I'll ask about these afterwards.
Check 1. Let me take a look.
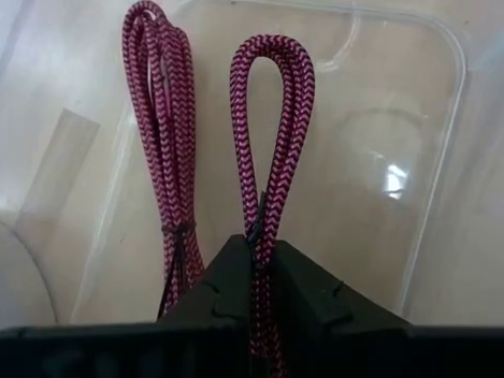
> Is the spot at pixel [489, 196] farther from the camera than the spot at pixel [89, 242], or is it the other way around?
spot at pixel [89, 242]
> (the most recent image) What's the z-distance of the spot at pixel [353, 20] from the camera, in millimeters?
144
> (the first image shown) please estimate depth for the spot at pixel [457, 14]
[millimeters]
136
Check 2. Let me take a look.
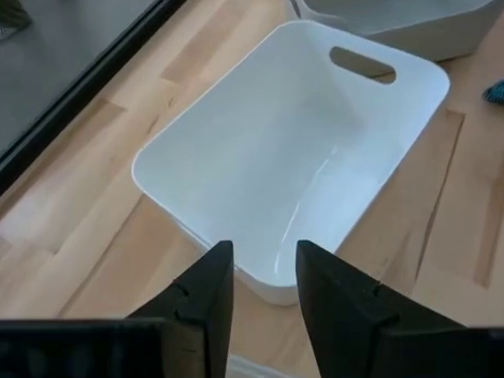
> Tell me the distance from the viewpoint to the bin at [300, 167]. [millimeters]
310
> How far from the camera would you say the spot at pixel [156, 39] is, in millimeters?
437
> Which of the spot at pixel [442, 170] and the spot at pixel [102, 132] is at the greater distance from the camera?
spot at pixel [102, 132]
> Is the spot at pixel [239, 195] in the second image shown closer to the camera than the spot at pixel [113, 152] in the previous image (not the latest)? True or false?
false
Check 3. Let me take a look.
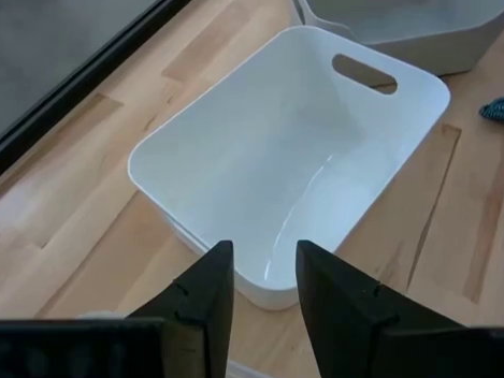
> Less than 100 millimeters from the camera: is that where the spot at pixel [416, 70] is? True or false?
false
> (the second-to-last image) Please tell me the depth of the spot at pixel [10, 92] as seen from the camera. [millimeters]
1805
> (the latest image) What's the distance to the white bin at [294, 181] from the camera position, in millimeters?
305
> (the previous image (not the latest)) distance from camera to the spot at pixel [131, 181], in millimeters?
326
